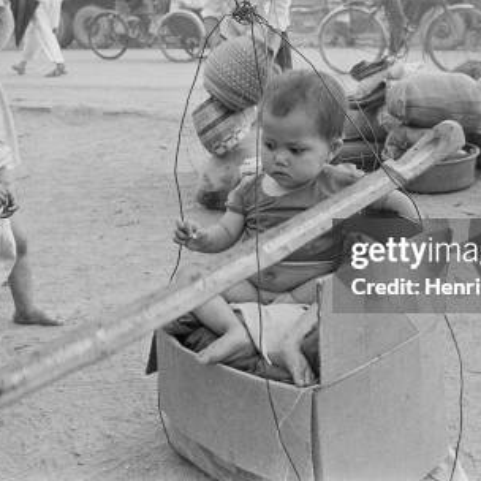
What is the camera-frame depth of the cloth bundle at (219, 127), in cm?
408.6
